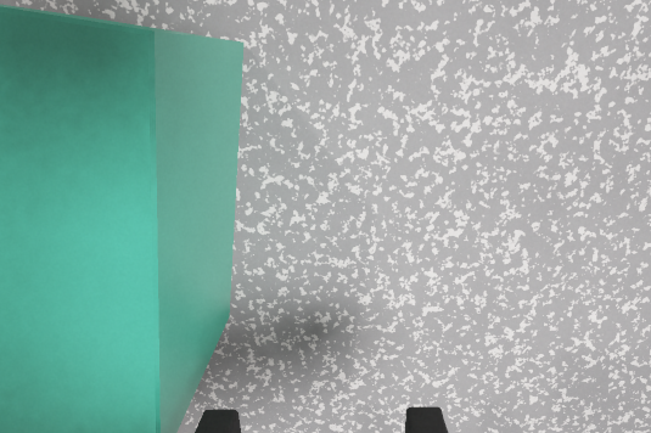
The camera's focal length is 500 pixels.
Question: Compute the up-down displacement of the surface at (643, 208) from the gripper's pointing axis in the gripper frame. Measure in inches.
Answer: Up by 1.5 inches.

Question: Compute the up-down displacement of the block from the gripper's pointing axis in the gripper frame. Measure in inches.
Answer: Up by 2.2 inches.

Question: Along the gripper's forward direction, how far do the fingertips have left to the surface at (643, 208)? Measure in inches.
Answer: 2.9 inches.

Question: Depth reading at the block? Measure in inches.
Answer: 3.8 inches.

Question: Operator check: the block left or right of TCP?
Answer: Left.

Question: how much do we shift the wrist sideways to center the fingers on the surface at (643, 208)
Measure in inches.
Answer: Right by 4.3 inches.

